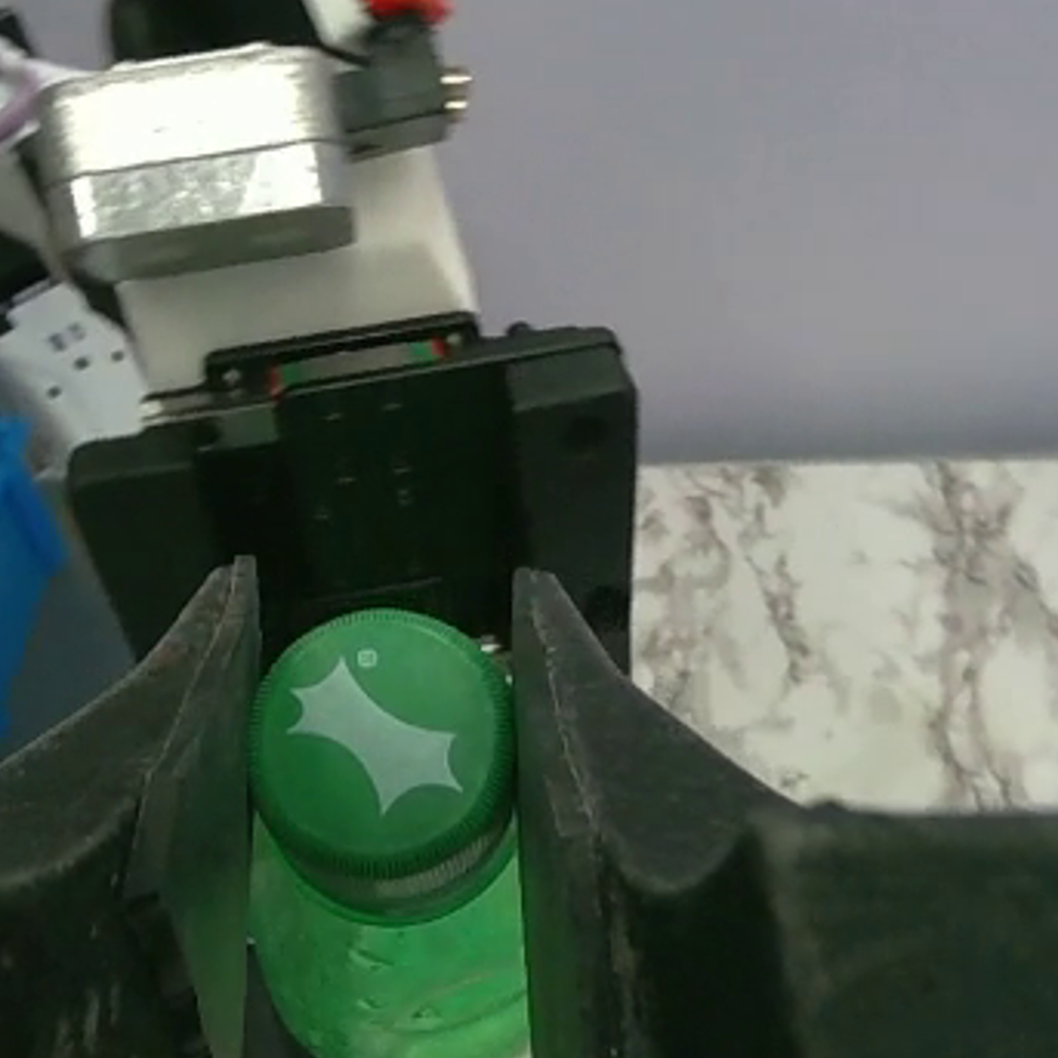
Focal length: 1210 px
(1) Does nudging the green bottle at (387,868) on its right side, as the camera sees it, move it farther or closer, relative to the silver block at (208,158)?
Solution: Closer
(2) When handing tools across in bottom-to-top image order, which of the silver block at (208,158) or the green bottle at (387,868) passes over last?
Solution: The silver block
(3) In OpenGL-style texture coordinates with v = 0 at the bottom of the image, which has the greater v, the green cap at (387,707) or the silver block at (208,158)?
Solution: The silver block
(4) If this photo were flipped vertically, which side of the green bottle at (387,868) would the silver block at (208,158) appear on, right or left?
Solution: Left
